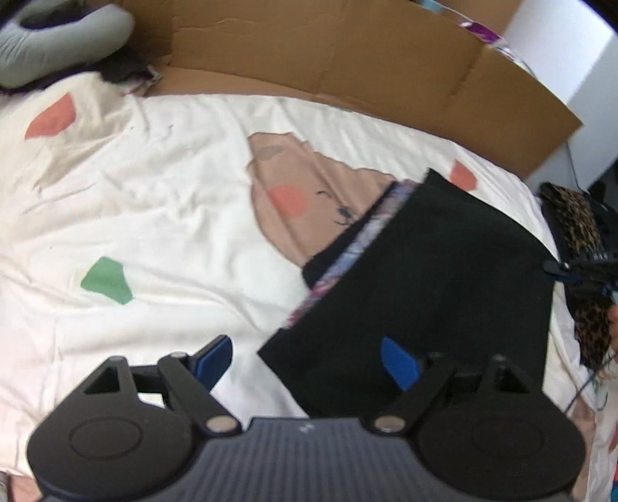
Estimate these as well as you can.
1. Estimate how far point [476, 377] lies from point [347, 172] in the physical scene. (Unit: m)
0.241m
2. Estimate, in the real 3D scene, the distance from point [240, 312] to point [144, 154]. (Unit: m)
0.186m
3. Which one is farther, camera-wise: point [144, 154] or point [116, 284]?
point [144, 154]
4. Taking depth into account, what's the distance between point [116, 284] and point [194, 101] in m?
0.239m
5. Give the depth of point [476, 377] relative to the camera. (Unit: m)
0.079m
